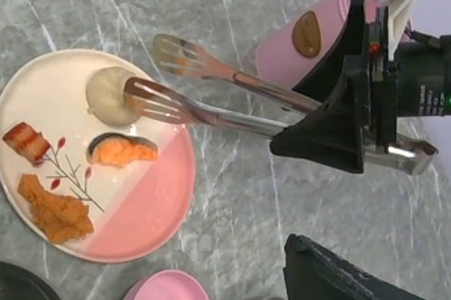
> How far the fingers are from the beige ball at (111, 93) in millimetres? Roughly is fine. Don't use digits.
three hundred forty-three millimetres
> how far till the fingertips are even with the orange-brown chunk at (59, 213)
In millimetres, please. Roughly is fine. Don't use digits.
one hundred fifty-seven millimetres
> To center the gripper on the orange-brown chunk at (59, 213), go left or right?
left
